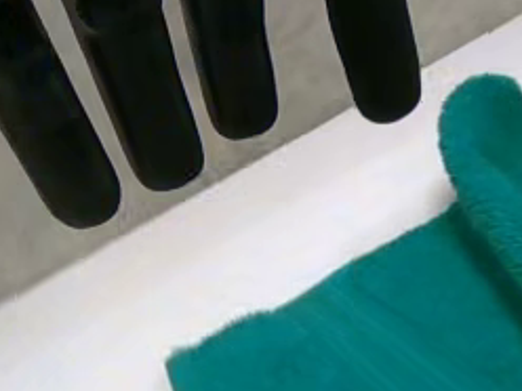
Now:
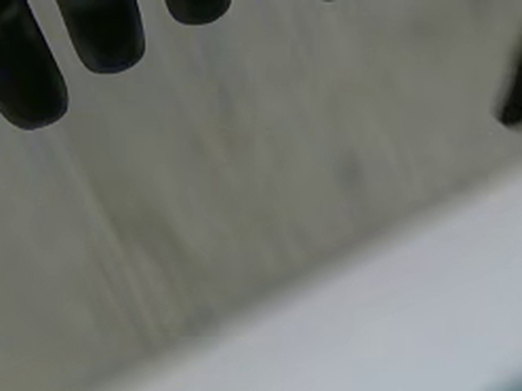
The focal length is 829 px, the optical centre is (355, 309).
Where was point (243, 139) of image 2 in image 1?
out of view
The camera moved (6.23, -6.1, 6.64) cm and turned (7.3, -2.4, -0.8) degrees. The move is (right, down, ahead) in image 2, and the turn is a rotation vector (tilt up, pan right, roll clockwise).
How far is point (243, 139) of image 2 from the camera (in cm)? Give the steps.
In image 1: out of view, so can't triangulate
Estimated depth ≈ 67.8 cm
